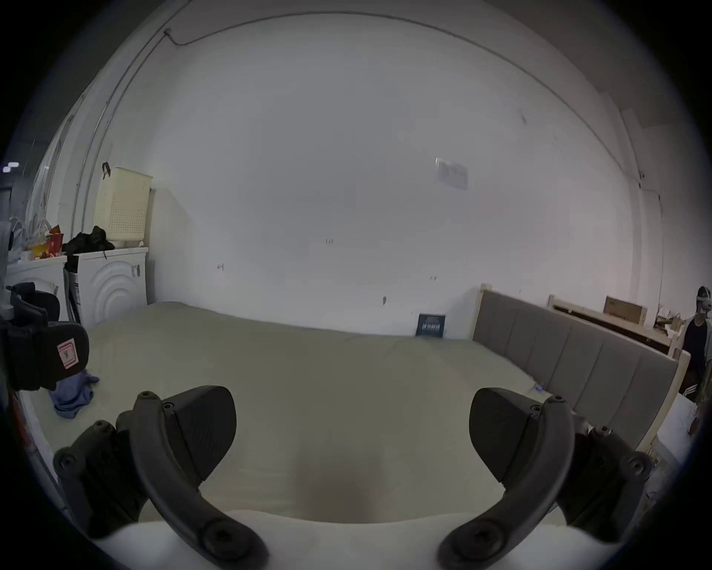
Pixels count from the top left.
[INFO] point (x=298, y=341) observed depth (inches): 35.7
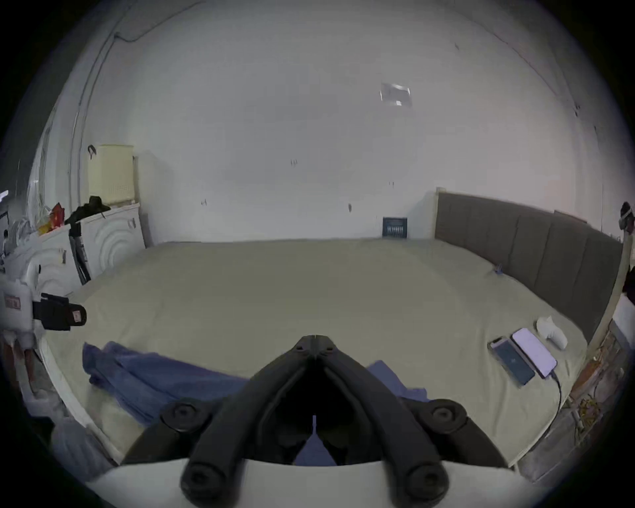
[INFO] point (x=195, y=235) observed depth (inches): 46.5
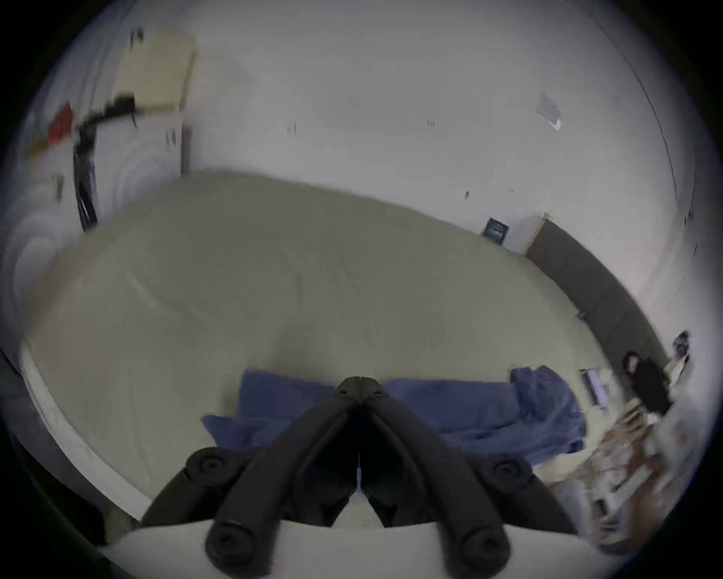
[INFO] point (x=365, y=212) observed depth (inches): 30.3
